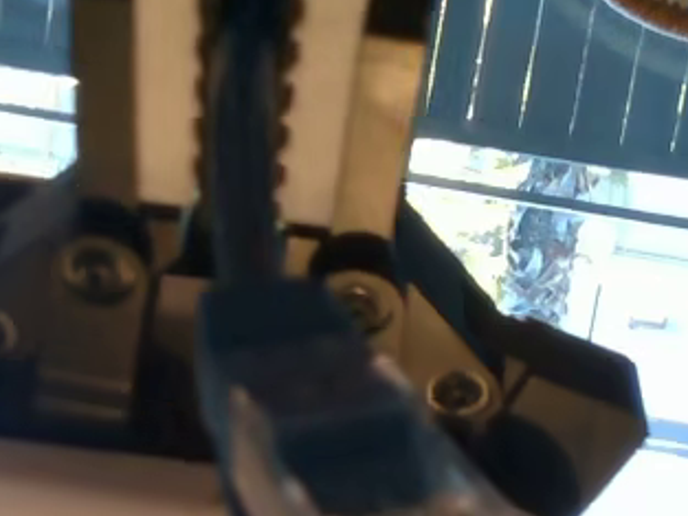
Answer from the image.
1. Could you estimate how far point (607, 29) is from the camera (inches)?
118.8 inches
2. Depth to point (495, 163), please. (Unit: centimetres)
313.0 centimetres
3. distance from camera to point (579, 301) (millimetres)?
3044 millimetres
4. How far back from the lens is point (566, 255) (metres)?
3.061 metres
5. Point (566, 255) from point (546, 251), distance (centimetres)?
5.1 centimetres
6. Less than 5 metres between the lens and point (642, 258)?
yes
